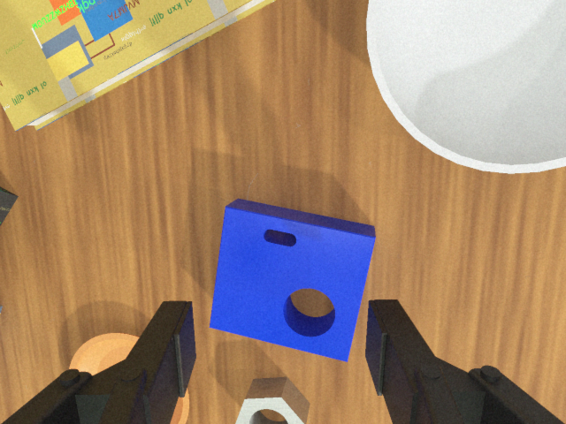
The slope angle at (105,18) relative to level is 0 degrees.
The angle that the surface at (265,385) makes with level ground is 90 degrees.
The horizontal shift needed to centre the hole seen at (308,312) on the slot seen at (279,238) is 36 millimeters.
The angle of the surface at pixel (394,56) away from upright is 37 degrees.
